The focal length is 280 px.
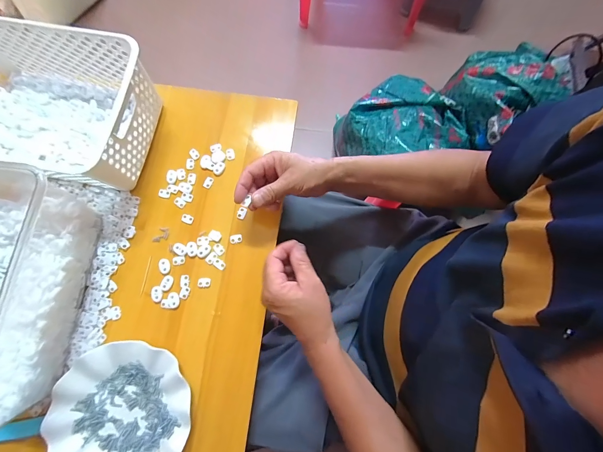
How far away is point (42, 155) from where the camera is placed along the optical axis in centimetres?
43.5

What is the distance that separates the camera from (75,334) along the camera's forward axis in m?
0.397

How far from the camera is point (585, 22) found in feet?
4.027

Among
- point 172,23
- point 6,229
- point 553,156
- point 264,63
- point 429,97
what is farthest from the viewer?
point 264,63

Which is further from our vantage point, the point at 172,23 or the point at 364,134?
the point at 172,23

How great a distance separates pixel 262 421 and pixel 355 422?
0.542 ft

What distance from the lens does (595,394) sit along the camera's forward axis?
0.530ft

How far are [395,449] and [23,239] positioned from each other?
54.2 centimetres

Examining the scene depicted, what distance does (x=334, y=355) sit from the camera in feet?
1.066

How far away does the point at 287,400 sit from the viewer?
42.1 centimetres

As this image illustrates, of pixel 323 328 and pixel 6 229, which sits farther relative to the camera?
pixel 6 229

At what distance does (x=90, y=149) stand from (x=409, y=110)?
710mm

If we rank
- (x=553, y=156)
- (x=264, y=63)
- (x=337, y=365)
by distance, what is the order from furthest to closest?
(x=264, y=63), (x=337, y=365), (x=553, y=156)

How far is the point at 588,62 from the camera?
1.038m

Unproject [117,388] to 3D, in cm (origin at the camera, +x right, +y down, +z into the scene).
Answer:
(-25.5, 22.6, 38.4)

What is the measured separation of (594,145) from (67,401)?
2.073 ft

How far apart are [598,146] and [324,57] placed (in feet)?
3.877

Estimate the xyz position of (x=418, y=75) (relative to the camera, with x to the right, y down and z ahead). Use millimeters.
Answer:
(521, -671, 1232)

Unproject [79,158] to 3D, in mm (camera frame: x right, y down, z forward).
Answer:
(-352, -108, 439)

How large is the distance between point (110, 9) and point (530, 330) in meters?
1.835

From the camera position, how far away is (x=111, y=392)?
0.383m

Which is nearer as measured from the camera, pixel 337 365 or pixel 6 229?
pixel 337 365

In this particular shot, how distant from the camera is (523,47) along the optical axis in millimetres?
712
